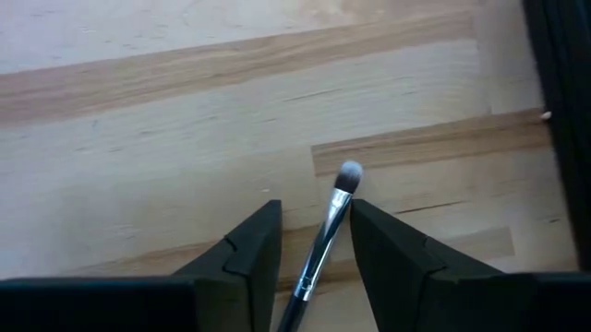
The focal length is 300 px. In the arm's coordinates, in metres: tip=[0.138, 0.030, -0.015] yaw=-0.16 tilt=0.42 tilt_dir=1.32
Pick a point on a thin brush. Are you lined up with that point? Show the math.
Thin brush: at (325, 230)
Going straight down, the gripper lands at: (321, 213)
Offset right in the image ≈ 0.001 m
Offset up in the image ≈ -0.006 m
Image right, in the arm's axes = (cos(yaw), sin(yaw)) = (cos(-0.16), sin(-0.16)) = (0.987, -0.159)
Image up, in the arm's axes = (-sin(yaw), cos(yaw)) = (0.159, 0.987)
Move = offset right × image right + offset up × image up = 0.001 × (0.987, -0.159) + (-0.006) × (0.159, 0.987) = (0.000, -0.006) m
Target = tip + move = (0.138, 0.030) + (0.000, -0.006) = (0.138, 0.024) m
Distance to move = √(0.000² + (-0.006)²) = 0.006 m
Lined up (within 0.02 m)? 0.006 < 0.02, so yes
